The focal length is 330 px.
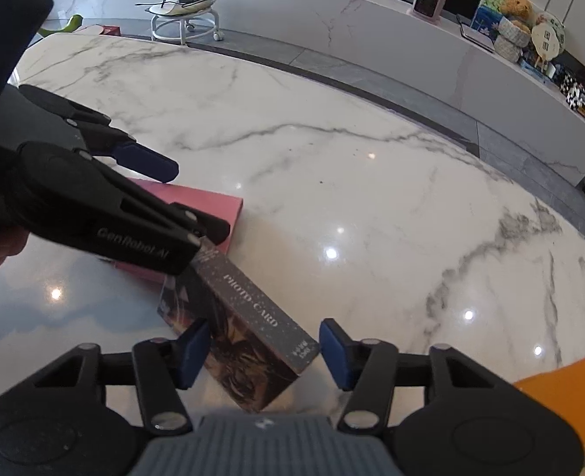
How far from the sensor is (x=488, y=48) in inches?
38.01

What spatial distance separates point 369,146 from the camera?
315 mm

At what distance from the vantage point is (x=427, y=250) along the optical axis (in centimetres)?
25.6

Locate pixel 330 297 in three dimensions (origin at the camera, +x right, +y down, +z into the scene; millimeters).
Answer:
(26, 41, 222)

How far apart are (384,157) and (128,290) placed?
257 millimetres

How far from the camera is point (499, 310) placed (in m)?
0.236

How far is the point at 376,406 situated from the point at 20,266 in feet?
0.881

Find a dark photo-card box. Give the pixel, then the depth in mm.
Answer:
[254,339], 124 mm

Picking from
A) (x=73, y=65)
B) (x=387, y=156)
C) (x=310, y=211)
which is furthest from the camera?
(x=73, y=65)

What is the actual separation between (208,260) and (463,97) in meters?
1.364

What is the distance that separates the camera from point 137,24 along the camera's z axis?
1.300 metres

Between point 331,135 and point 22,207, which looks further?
point 331,135

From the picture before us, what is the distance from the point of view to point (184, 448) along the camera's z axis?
1.80 inches

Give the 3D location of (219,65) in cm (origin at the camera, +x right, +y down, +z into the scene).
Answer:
(-8.9, -21.9, 36.8)

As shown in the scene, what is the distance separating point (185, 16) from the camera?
3.408 feet

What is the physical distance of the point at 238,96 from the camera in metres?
0.332

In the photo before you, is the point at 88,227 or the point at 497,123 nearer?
the point at 88,227

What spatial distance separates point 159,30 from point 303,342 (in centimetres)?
149.9
